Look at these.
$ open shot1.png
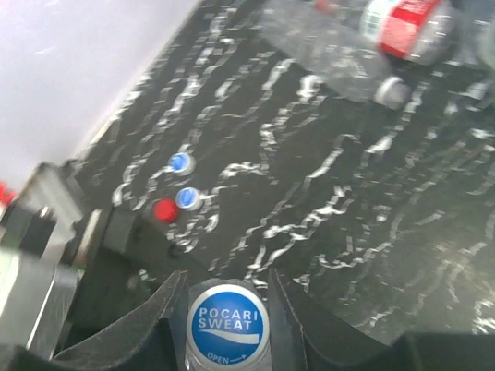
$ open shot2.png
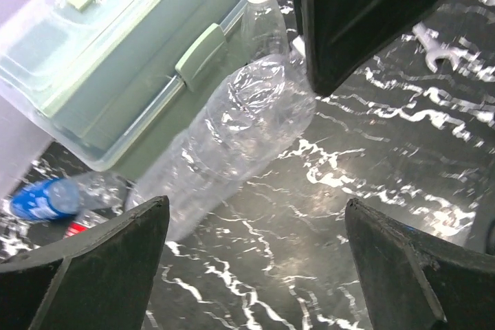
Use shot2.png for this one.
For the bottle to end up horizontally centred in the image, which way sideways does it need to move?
right
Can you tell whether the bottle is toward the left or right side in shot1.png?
right
